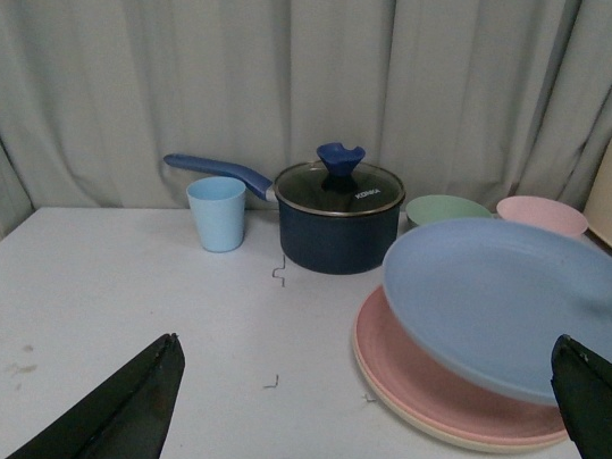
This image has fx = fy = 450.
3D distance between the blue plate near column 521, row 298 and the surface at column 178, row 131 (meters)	0.48
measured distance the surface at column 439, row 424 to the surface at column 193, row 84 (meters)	0.49
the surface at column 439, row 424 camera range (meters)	0.35
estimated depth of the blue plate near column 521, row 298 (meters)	0.41
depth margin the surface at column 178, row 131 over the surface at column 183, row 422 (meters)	0.26
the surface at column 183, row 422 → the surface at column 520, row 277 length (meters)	0.33
